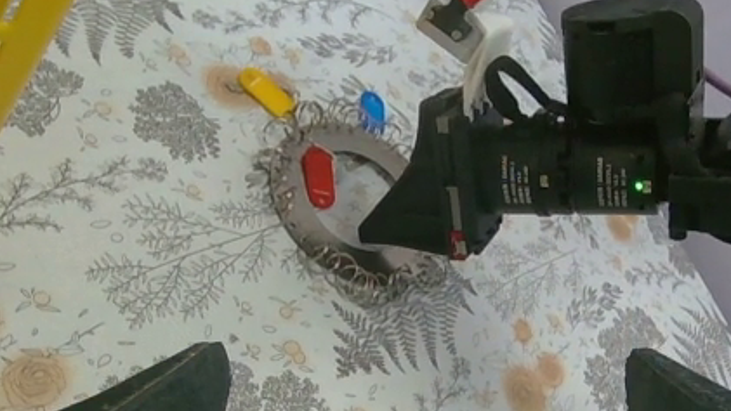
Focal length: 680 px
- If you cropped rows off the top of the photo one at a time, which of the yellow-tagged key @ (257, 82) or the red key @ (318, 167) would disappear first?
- The yellow-tagged key
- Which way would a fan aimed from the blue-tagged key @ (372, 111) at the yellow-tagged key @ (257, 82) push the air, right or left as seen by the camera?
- Left
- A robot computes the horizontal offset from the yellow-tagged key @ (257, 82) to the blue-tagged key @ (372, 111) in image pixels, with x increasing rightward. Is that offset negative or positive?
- Positive
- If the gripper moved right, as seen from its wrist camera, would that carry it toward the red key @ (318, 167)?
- No
